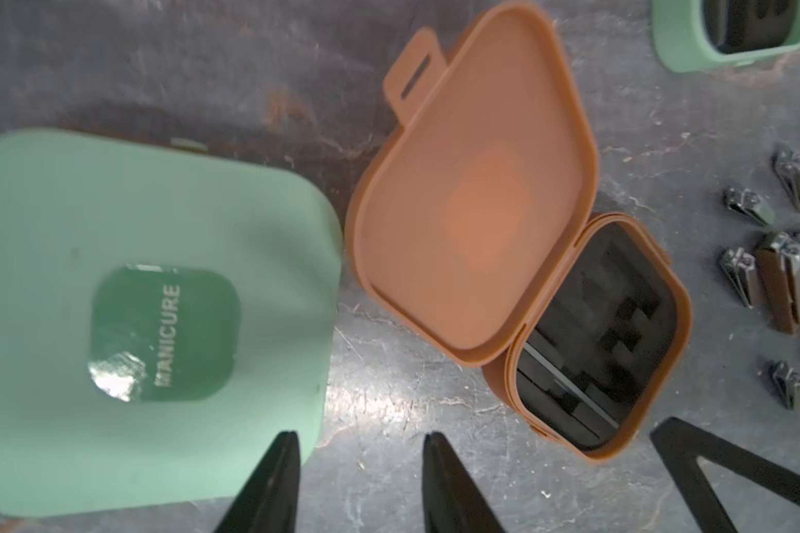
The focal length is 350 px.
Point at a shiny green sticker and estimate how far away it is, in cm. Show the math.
Position in the image: (166, 314)
Opposite edges: (158, 400), (170, 267)
Size in pixels = sqrt((170 - 158)^2 + (400 - 267)^2) = 134 px
Real size: about 4.0 cm
Distance from the camera = focal length * real size / size in pixels = 350 * 4.0 / 134 = 10.4 cm
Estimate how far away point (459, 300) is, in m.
0.15
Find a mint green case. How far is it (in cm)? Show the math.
Position in the image: (143, 270)
Opposite edges: (138, 505), (142, 144)
Size in pixels = sqrt((142 - 138)^2 + (505 - 144)^2) = 361 px
Real size: about 10.5 cm
Distance from the camera = focal length * real size / size in pixels = 350 * 10.5 / 361 = 10.2 cm
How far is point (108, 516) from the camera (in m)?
0.13
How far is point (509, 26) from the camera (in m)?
0.13
